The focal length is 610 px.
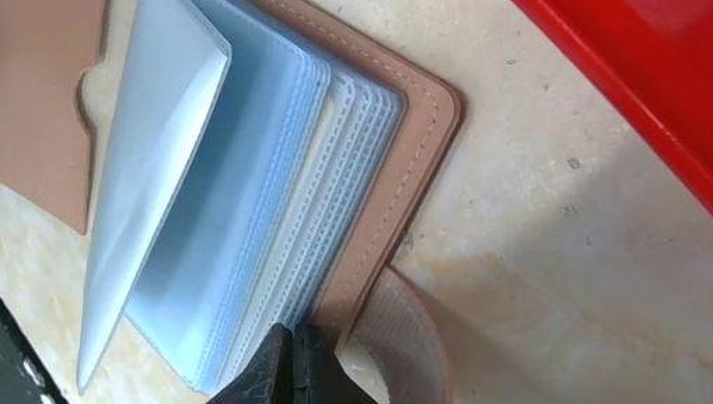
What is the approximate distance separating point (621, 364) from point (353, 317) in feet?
0.19

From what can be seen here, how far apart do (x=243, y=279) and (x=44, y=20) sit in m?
0.11

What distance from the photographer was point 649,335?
108mm

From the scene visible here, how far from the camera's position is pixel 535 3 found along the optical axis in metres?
0.08

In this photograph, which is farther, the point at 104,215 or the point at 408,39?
the point at 104,215

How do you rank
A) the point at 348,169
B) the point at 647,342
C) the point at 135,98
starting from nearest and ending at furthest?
the point at 647,342, the point at 348,169, the point at 135,98

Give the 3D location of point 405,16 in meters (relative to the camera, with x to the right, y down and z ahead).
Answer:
(0.009, -0.036, 0.124)

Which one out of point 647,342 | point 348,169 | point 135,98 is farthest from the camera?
point 135,98

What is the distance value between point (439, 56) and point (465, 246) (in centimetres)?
3.8

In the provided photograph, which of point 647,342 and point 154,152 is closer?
point 647,342

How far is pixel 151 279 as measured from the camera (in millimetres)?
165

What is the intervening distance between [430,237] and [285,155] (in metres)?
0.04

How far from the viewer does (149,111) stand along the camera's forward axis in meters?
0.14

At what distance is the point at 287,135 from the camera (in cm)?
13.2

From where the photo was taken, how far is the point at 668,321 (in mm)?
106

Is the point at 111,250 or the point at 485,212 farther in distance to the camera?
the point at 111,250

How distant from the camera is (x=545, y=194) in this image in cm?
11.4

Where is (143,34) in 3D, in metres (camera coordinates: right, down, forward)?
(-0.053, -0.041, 0.150)

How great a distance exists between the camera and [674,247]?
0.339ft

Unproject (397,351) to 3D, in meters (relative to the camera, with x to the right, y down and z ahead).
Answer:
(0.009, 0.034, 0.136)

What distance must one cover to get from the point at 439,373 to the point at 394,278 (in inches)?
0.90

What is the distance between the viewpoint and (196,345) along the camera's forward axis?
159mm
